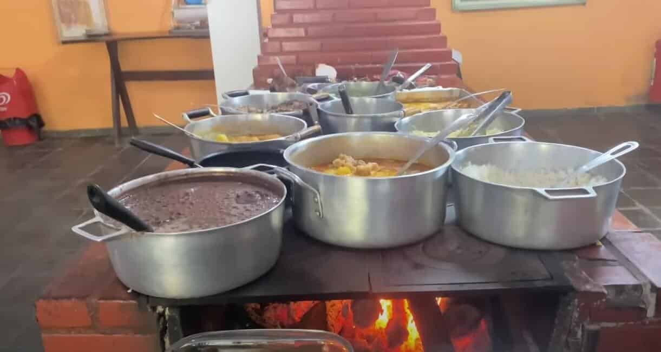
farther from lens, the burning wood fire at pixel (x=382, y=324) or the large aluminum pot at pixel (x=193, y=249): the burning wood fire
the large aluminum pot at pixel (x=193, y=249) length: 0.39 meters
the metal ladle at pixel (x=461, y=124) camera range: 1.94 meters
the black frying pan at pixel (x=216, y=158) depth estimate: 2.03 meters
